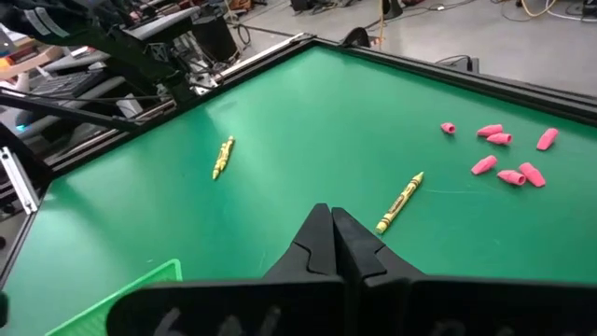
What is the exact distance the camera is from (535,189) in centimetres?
28.9

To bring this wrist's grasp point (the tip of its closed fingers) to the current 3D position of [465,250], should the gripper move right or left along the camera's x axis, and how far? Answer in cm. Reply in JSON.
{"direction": "right", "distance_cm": 13.3}

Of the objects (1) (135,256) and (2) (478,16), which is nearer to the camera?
(1) (135,256)

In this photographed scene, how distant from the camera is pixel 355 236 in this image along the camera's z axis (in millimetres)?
82

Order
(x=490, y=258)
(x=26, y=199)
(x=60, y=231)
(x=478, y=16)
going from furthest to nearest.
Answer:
(x=478, y=16), (x=26, y=199), (x=60, y=231), (x=490, y=258)

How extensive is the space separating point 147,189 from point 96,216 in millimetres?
95

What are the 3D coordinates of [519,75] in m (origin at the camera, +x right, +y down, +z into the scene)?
(1.431, -0.631, 1.995)

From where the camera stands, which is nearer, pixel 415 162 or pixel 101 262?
pixel 415 162

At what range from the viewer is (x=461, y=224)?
28.8 cm

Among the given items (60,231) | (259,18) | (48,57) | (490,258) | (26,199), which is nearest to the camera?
(490,258)

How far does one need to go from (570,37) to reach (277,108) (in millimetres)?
2614

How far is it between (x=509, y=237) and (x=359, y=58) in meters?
0.520

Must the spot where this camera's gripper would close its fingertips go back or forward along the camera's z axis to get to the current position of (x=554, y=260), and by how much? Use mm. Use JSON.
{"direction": "forward", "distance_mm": 127}

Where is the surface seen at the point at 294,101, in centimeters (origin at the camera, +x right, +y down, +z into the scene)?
(-2.0, -13.9, 61.5)

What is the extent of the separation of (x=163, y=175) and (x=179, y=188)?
7.5 cm

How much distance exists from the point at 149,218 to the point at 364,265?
0.470 m

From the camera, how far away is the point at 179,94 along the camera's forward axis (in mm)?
746

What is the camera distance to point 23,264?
477 mm

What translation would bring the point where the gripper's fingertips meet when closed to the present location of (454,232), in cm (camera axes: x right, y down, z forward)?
(13.1, 4.1, 17.4)

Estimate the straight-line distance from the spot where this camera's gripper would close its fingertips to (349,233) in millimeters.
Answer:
26

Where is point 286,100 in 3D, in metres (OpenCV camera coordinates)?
(-0.036, -0.145, 0.631)

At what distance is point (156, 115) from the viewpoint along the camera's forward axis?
0.744 metres

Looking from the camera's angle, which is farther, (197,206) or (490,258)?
(197,206)

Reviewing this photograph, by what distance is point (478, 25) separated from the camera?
2.773 m

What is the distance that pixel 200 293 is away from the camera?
1.43 inches

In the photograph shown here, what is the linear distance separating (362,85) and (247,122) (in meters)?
0.236

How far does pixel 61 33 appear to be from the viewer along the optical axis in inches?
17.01
